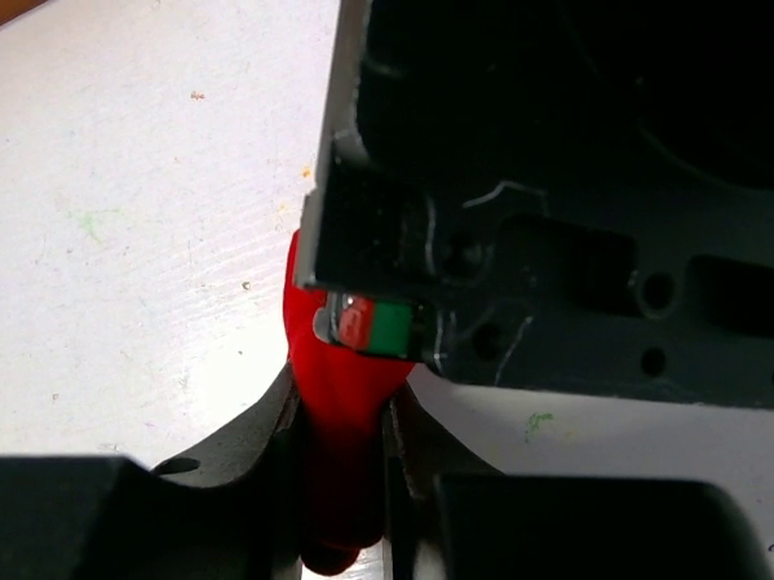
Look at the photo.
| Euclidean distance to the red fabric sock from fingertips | 4.4 centimetres |
